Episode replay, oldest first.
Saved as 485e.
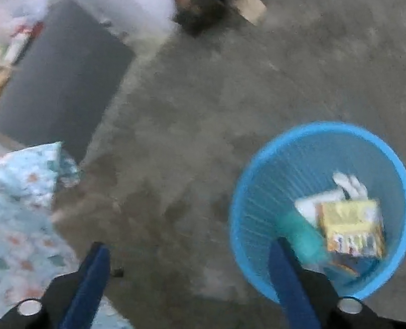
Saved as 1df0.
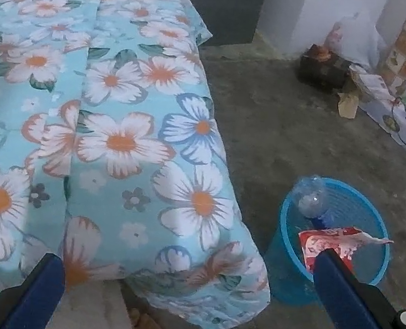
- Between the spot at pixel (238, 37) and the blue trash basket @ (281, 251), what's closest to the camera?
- The blue trash basket @ (281, 251).
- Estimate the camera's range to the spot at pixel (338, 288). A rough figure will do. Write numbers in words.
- Nine centimetres.
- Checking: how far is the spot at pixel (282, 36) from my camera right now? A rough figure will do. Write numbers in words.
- One hundred thirty-three centimetres.
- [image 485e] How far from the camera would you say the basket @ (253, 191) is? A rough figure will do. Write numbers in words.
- Forty-five centimetres.
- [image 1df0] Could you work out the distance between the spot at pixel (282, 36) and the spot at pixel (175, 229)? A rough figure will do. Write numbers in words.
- One hundred thirty-six centimetres.
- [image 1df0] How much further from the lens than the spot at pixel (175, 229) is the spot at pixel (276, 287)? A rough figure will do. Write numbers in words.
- Forty-three centimetres.
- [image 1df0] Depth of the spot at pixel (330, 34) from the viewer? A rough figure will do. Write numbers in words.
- One hundred thirty-one centimetres.
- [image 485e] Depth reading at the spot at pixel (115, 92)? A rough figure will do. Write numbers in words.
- One hundred nineteen centimetres.
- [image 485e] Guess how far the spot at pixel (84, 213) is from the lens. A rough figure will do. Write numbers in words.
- Ninety-nine centimetres.
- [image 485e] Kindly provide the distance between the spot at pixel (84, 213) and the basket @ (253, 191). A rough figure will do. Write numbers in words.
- Seventy-three centimetres.
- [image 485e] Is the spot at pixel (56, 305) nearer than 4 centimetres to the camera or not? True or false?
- False.
